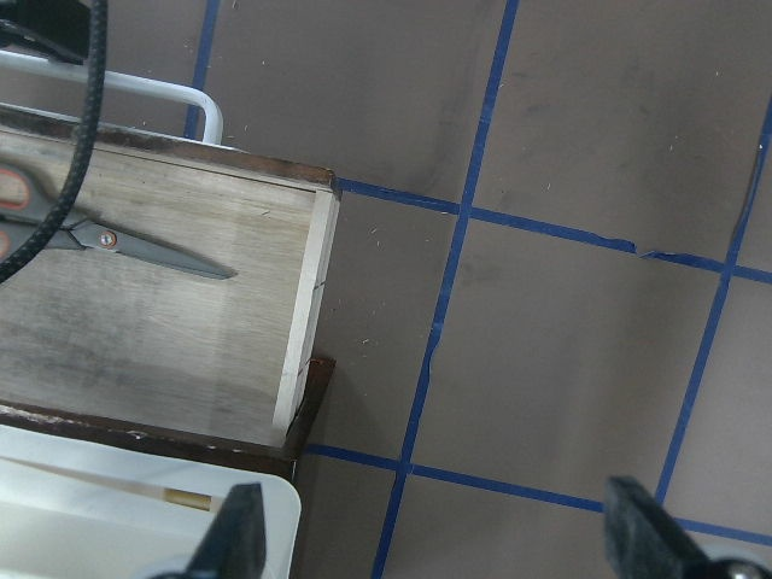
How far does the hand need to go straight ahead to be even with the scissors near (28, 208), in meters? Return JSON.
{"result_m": 0.205}
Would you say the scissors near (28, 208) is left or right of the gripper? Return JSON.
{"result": "left"}
